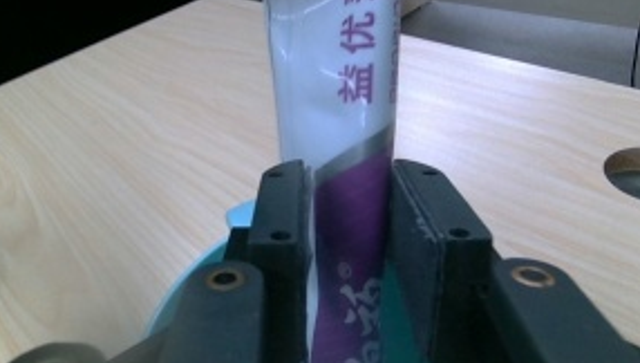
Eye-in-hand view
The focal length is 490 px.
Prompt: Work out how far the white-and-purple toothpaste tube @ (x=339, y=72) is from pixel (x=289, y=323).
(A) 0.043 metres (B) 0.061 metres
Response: (A)

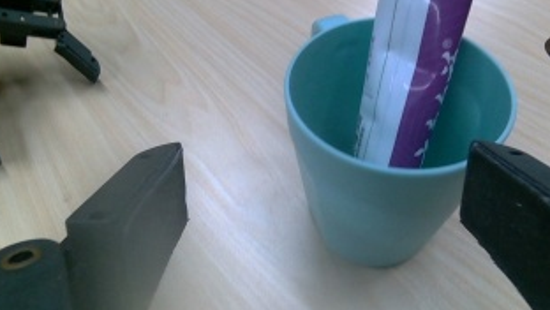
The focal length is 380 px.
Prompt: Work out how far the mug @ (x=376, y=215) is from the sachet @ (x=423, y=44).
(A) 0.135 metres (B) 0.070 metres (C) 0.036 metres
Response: (B)

